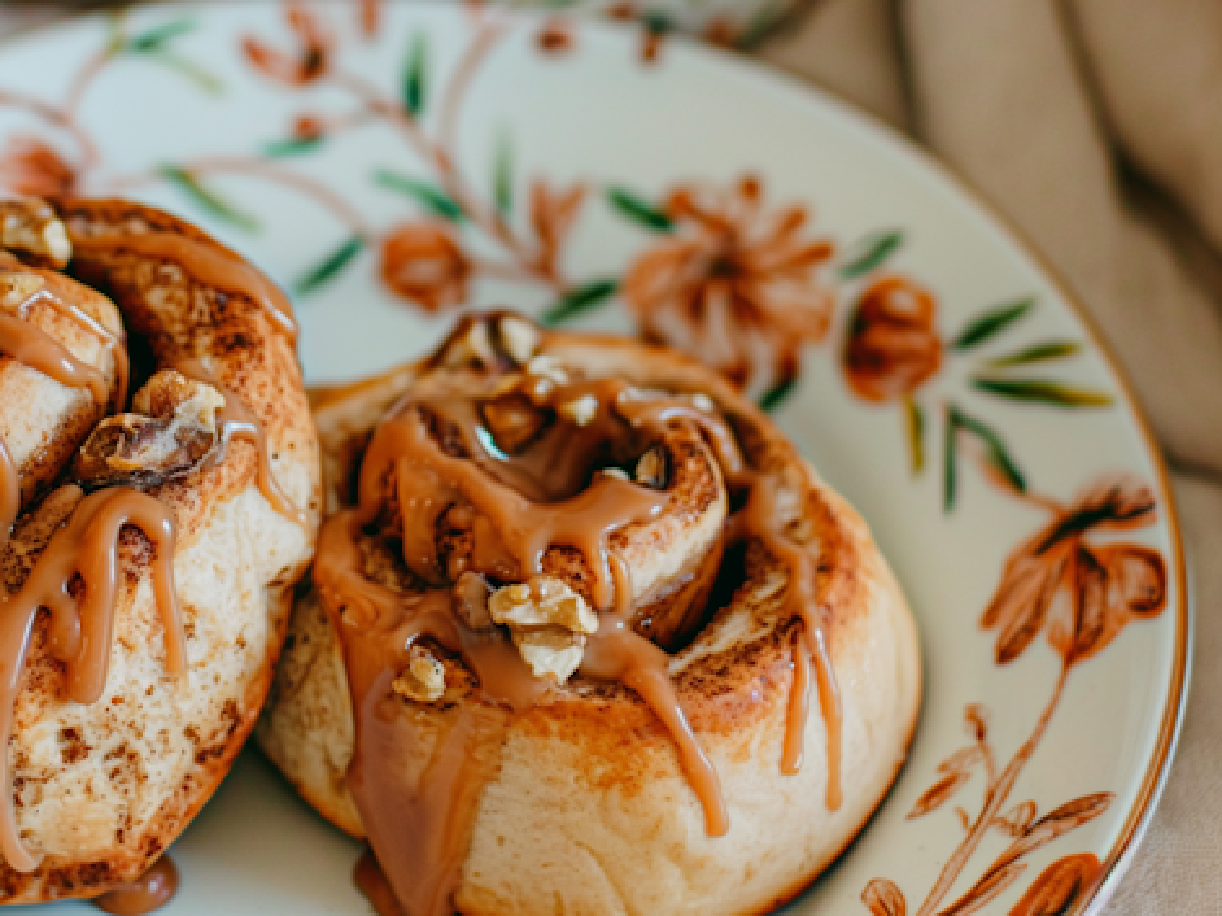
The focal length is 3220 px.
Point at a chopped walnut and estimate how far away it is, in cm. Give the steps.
Pixel: (154, 434)
Endpoints: (76, 481), (221, 393)
Span in pixels = sqrt((221 - 76)**2 + (481 - 393)**2) = 170 px
Real span ~ 1.8 cm
Depth = focal length * real span / span in pixels = 3220 * 1.8 / 170 = 34.1 cm
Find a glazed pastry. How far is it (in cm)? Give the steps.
Pixel: (582, 652)
Endpoints: (374, 382), (779, 901)
Span in pixels = sqrt((779 - 374)**2 + (901 - 382)**2) = 658 px
Real span ~ 7.0 cm
Depth = focal length * real span / span in pixels = 3220 * 7.0 / 658 = 34.3 cm
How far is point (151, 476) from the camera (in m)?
0.336
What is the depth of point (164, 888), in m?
0.351
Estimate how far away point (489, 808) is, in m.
0.340
